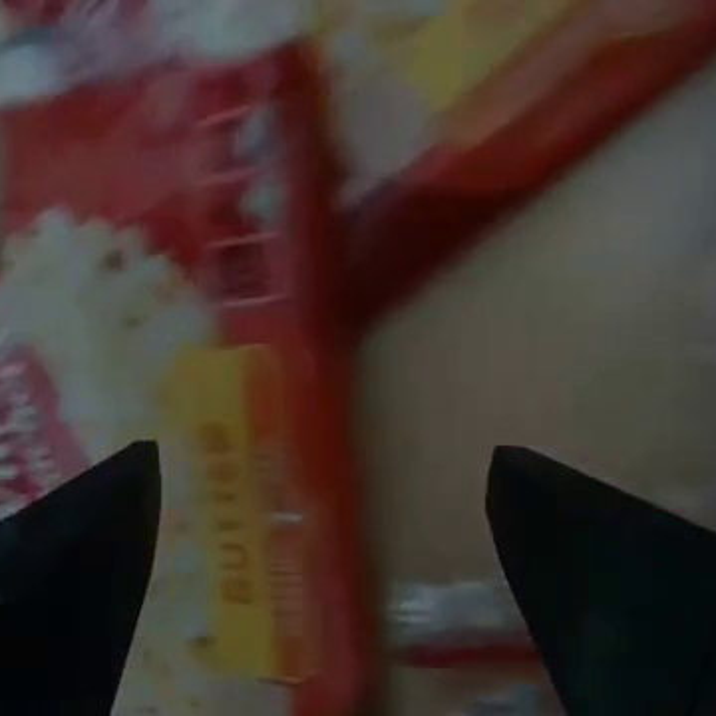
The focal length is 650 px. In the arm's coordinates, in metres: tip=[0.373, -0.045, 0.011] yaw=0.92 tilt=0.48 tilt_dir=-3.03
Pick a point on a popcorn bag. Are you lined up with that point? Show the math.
Popcorn bag: at (114, 315)
Where the gripper would land: (334, 476)
Offset right in the picture ≈ -0.040 m
Offset up in the picture ≈ 0.028 m
Picture right, in the arm's axes = (cos(yaw), sin(yaw)) = (cos(0.92), sin(0.92)) = (0.606, 0.796)
Picture up, in the arm's axes = (-sin(yaw), cos(yaw)) = (-0.796, 0.606)
Move = offset right × picture right + offset up × picture up = -0.040 × (0.606, 0.796) + 0.028 × (-0.796, 0.606) = (-0.047, -0.015) m
Target = tip + move = (0.373, -0.045) + (-0.047, -0.015) = (0.326, -0.060) m
Length of the move = √((-0.047)² + (-0.015)²) = 0.049 m
Lined up (within 0.02 m)? 0.049 ≥ 0.02, so no
